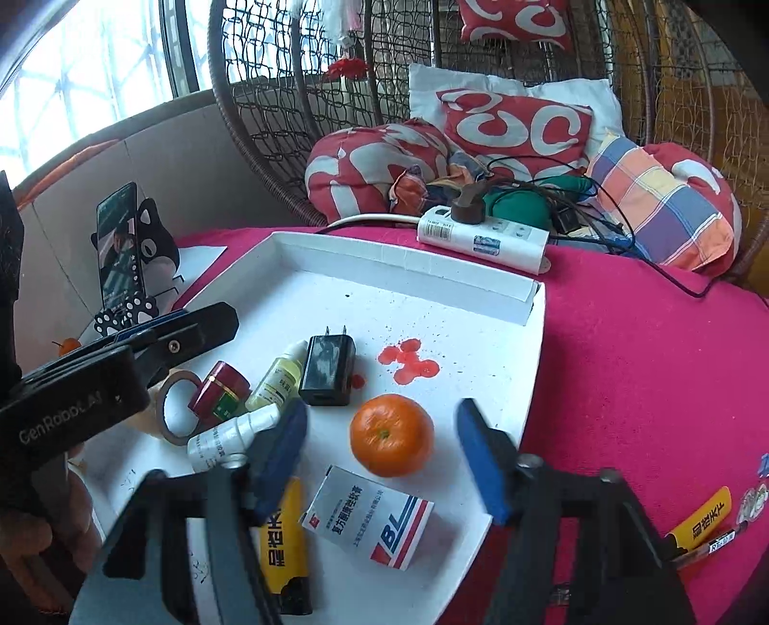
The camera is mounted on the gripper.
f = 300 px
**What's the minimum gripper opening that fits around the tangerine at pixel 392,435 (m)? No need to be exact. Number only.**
0.04

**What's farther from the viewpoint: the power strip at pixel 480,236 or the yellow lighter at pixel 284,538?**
power strip

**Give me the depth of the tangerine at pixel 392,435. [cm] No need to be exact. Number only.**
12

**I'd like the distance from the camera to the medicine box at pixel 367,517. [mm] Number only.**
94

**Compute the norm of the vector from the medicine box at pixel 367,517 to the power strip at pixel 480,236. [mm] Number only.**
216

